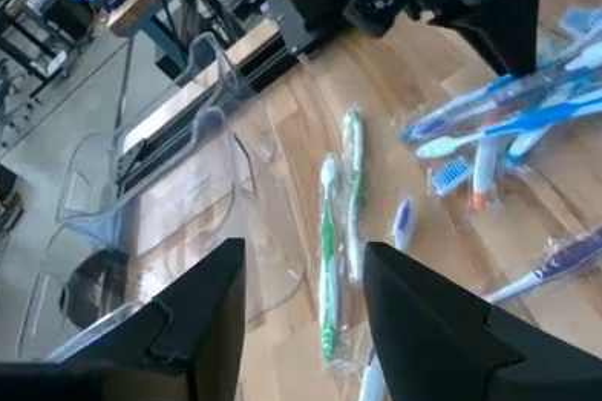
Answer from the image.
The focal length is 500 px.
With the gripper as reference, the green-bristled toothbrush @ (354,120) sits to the right.
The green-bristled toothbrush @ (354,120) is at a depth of 47.3cm.
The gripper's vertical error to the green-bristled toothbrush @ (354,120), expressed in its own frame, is 4.8cm down.
